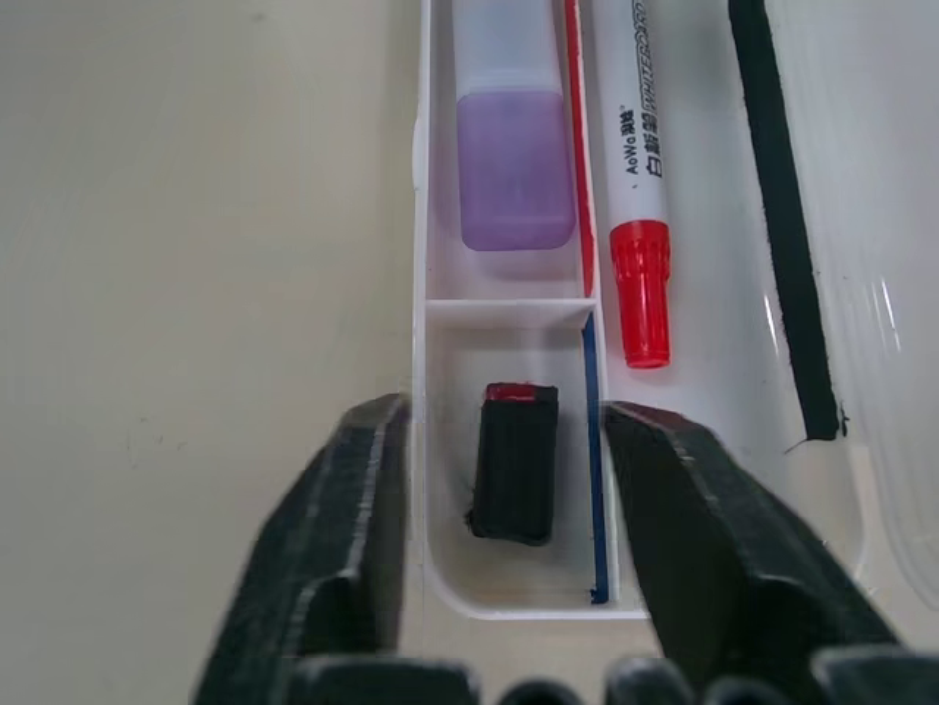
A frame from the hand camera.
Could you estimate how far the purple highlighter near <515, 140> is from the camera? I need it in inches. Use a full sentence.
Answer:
The purple highlighter near <515, 140> has a depth from the camera of 5.1 in.
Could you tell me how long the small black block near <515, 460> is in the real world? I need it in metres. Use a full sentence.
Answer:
End to end, the small black block near <515, 460> spans about 0.031 m.
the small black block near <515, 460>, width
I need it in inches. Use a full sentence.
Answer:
In reality, the small black block near <515, 460> is 0.6 in wide.
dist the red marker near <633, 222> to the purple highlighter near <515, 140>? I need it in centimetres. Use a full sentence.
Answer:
The estimated distance from the purple highlighter near <515, 140> to the red marker near <633, 222> is 3.2 cm.
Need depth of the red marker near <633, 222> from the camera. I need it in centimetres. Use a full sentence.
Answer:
The distance between the lens and the red marker near <633, 222> is 12.8 cm.
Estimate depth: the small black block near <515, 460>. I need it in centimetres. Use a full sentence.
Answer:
The range from the camera to the small black block near <515, 460> is 11.5 cm.
